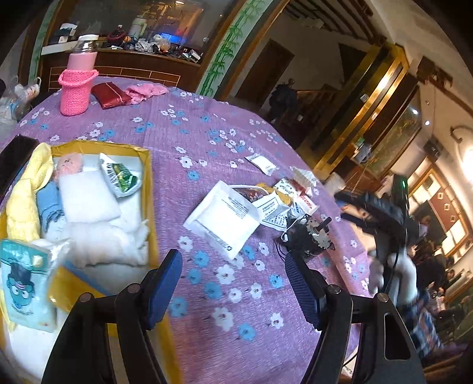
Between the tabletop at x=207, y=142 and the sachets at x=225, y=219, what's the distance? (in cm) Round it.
About 24 cm.
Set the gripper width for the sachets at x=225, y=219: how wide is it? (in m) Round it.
That'd be about 0.08 m.
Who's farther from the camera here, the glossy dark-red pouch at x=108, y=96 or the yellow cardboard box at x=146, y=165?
the glossy dark-red pouch
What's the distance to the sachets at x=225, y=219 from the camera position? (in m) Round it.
The depth is 0.23 m.
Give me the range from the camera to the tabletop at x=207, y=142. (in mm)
The depth is 404 mm.
